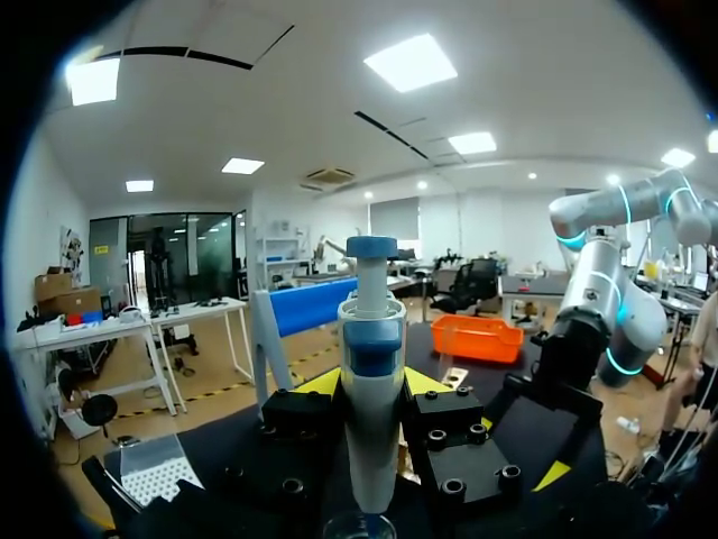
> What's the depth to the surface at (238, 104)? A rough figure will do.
Around 1.61 m.
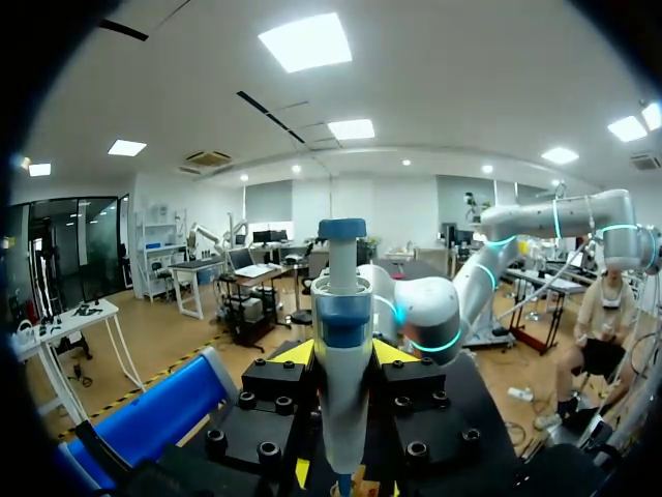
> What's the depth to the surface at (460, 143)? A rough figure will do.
Around 2.90 m.
